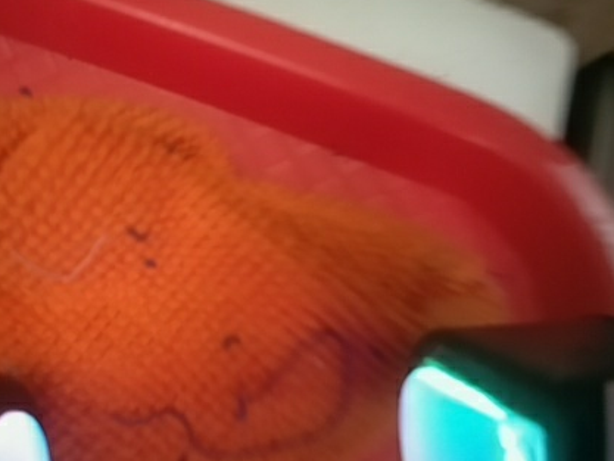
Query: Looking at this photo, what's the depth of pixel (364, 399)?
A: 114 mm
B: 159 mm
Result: A
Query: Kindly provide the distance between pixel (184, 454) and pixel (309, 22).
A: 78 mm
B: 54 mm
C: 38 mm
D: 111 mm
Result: D
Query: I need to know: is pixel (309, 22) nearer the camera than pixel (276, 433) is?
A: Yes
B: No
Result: B
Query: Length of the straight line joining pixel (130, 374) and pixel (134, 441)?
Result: 15 mm.
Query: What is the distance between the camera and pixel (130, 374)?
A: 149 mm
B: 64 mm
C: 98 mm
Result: C
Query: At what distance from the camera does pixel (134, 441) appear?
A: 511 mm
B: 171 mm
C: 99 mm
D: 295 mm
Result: C
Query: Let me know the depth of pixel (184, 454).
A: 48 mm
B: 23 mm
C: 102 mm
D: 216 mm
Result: C
